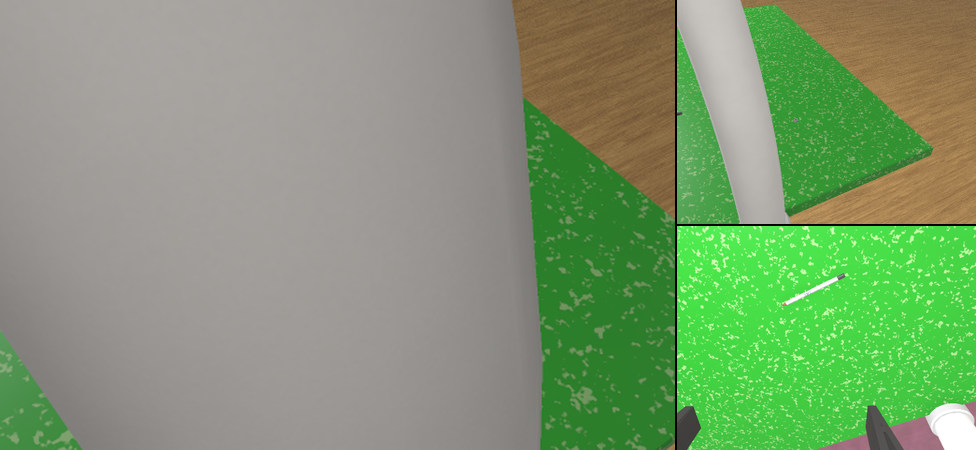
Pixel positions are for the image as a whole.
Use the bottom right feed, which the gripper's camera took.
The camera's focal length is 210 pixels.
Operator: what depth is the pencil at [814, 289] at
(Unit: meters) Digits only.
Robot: 0.352
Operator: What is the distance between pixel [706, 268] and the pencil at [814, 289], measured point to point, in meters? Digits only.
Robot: 0.187
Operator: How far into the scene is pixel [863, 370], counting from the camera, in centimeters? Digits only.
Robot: 42.8
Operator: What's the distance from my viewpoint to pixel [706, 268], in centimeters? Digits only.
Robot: 35.3
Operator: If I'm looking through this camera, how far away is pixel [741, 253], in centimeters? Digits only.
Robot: 33.9
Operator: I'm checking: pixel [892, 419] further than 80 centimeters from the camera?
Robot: No.
